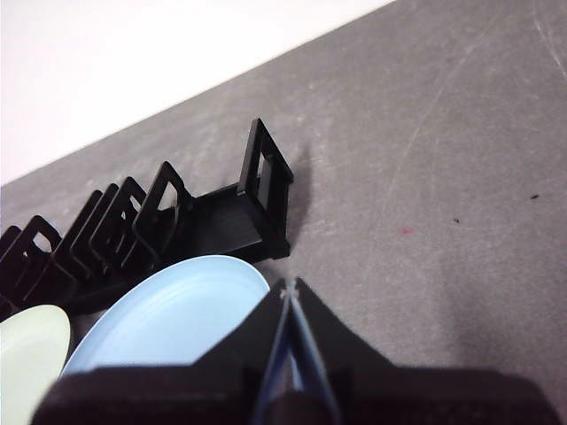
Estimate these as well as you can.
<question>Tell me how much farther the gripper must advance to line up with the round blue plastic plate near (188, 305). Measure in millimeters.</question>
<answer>189 millimeters</answer>
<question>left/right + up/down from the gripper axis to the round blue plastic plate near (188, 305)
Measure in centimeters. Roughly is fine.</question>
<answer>left: 9 centimeters; down: 14 centimeters</answer>
